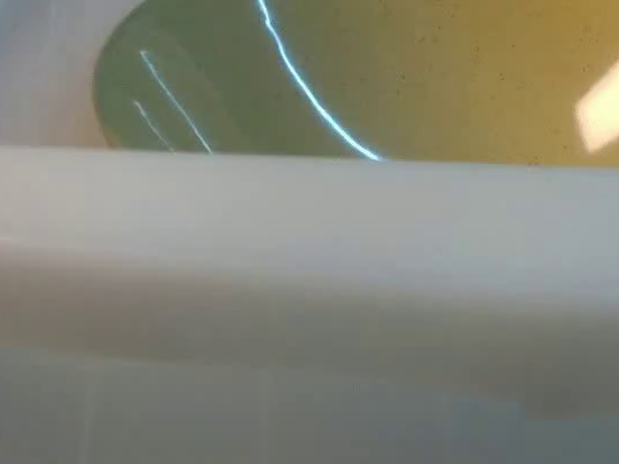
depth from camera for the spot at column 336, row 343
[inches]
Answer: 4.7 inches
Which has the larger depth value, the spot at column 502, row 446 or the spot at column 381, row 202?
Answer: the spot at column 502, row 446
Please report the distance between the lens and the spot at column 335, row 181. [inches]
Answer: 5.3 inches
